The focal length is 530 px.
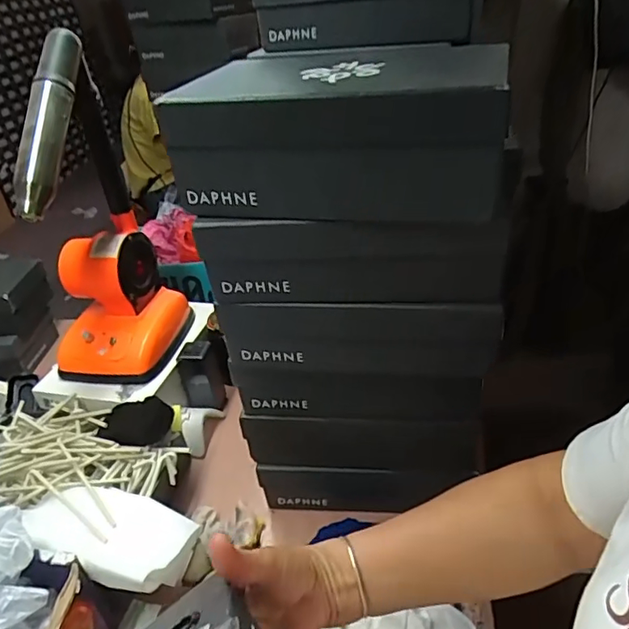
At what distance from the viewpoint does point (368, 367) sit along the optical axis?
0.58m

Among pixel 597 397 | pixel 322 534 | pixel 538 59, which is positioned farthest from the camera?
pixel 597 397

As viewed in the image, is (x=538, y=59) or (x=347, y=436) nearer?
(x=347, y=436)

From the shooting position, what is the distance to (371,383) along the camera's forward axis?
23.89 inches

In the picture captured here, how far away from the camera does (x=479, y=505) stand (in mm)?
395

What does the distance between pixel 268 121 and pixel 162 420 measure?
495 millimetres

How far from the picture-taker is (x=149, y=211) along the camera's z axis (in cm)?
212.4

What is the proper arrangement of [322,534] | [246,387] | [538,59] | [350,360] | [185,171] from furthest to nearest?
[538,59] > [322,534] > [246,387] > [350,360] > [185,171]

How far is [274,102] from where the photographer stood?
0.43m

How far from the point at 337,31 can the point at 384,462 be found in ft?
1.81

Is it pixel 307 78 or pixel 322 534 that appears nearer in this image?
pixel 307 78

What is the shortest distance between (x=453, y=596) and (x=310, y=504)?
0.39 meters

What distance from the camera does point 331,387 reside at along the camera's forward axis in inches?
24.68

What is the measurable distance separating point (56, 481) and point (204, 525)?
0.21 meters

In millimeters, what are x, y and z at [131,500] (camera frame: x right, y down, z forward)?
(-242, 245, 702)

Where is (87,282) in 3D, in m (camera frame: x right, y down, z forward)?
(-0.380, -0.054, 0.891)

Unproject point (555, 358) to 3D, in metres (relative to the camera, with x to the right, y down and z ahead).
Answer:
(0.553, 0.101, 1.221)

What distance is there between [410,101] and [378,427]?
40.1 cm

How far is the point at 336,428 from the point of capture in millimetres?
678

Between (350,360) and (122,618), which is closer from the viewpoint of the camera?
(350,360)

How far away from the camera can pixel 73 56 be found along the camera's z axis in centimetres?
71.6

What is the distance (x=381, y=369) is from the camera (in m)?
0.58

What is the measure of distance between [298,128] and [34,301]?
0.86 m
